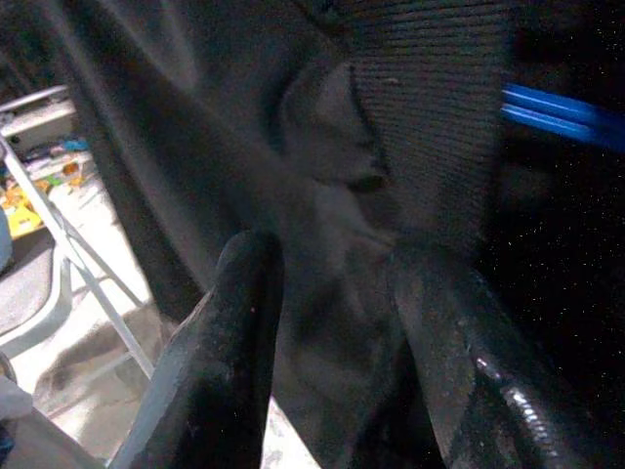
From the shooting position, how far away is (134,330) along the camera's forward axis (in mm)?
967

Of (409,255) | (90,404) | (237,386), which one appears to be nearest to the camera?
(237,386)

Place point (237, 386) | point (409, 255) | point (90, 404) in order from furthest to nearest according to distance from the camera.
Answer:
1. point (90, 404)
2. point (409, 255)
3. point (237, 386)

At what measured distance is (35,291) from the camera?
2.216 ft

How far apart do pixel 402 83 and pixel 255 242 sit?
48mm

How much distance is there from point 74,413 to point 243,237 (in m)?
1.050

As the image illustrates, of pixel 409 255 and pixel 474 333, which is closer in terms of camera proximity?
pixel 474 333

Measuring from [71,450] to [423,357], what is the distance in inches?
19.31

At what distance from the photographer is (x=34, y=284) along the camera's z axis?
2.272 feet

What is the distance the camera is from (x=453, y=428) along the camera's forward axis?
67 millimetres

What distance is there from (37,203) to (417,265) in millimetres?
895

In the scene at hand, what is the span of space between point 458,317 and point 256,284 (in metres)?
0.036

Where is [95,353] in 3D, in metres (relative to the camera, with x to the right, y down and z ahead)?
(-0.531, 0.290, 0.957)

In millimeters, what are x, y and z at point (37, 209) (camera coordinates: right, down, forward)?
(-546, -45, 780)

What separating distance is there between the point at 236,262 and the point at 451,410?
1.91 inches

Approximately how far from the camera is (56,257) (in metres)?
0.757

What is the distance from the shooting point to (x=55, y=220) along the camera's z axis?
790mm

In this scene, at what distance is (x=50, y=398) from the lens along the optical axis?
3.026ft

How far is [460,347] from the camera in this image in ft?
0.215

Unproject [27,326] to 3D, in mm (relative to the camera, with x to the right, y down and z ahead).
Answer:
(-443, 145, 612)

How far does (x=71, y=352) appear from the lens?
965 millimetres

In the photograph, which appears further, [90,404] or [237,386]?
[90,404]
